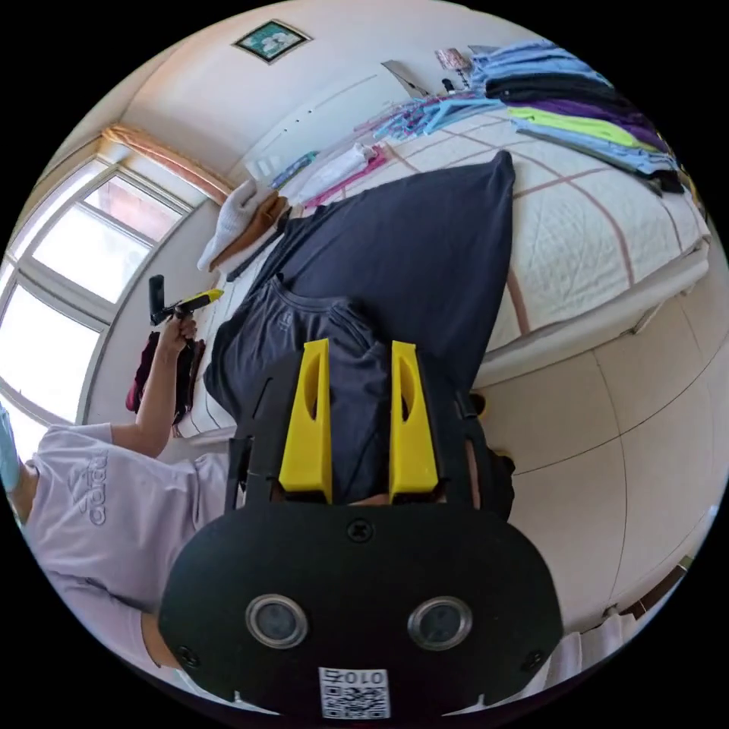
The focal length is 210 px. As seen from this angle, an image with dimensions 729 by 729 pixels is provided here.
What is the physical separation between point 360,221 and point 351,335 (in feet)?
0.785

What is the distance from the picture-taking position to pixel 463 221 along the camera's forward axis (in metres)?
0.207

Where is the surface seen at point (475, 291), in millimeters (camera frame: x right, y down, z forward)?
(112, -83, 190)

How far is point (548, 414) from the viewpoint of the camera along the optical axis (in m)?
0.505

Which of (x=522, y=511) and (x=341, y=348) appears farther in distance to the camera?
(x=522, y=511)

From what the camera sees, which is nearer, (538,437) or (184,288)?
(538,437)

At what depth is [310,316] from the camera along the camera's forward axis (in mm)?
299

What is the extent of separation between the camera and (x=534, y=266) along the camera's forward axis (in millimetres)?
167

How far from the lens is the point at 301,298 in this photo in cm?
32.6

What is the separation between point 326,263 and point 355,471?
31.5cm

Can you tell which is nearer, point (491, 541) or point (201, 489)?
point (491, 541)

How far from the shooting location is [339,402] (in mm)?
226

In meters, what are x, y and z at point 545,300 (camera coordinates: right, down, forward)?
(0.199, -0.080, 0.177)

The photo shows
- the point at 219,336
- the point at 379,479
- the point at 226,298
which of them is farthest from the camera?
the point at 226,298

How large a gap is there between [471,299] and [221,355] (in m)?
0.505

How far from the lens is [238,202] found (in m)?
0.486

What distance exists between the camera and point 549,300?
0.175 m

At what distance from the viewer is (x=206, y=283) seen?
46.91 inches

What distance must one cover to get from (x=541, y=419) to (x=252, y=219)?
1116 mm

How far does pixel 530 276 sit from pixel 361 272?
211 mm

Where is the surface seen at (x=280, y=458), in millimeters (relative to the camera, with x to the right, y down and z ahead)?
(-29, 29, 66)

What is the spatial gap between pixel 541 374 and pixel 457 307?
59.4 centimetres

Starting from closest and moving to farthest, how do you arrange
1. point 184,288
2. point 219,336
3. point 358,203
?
point 358,203 → point 219,336 → point 184,288
